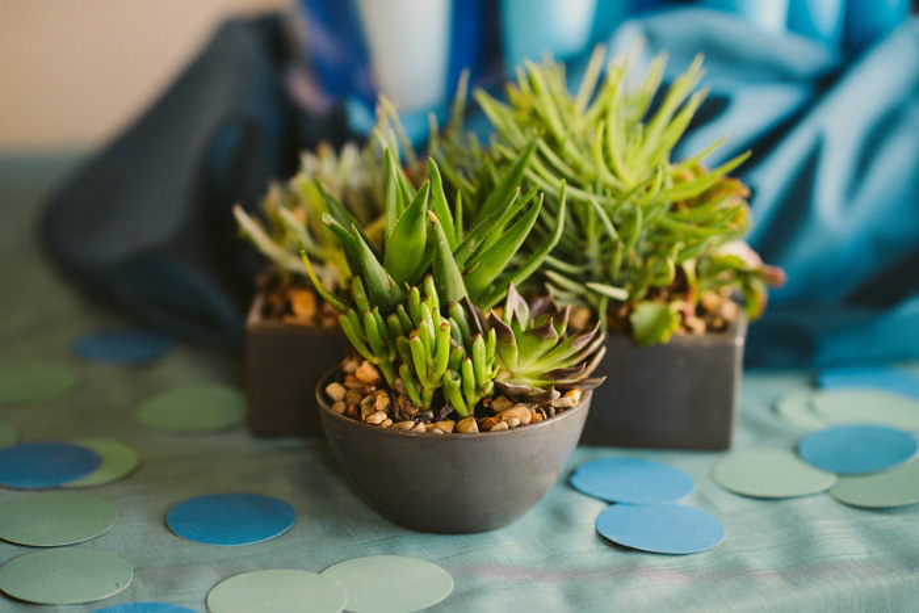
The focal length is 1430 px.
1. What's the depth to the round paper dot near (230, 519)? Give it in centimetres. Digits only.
58.3
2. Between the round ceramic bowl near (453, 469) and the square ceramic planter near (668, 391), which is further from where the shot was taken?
square ceramic planter
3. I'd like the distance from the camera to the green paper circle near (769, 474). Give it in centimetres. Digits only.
62.4
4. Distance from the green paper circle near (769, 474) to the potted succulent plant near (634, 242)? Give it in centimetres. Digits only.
11.9
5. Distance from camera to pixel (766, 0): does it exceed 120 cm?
no
